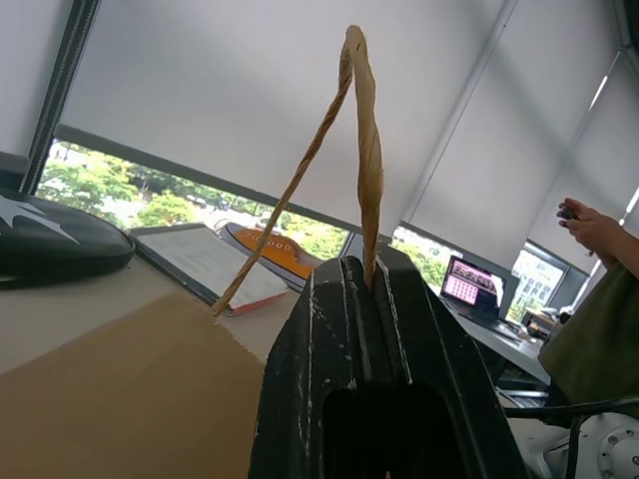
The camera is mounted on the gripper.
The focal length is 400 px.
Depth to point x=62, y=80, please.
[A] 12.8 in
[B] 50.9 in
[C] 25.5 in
[C]

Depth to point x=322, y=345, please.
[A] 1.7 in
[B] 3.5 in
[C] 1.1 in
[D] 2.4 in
[D]

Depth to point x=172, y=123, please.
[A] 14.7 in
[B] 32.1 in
[B]

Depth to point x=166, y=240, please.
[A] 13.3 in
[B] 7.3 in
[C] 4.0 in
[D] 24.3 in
[D]

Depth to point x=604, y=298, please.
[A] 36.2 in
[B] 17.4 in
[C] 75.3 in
[A]

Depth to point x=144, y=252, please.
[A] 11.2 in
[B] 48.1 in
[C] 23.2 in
[C]

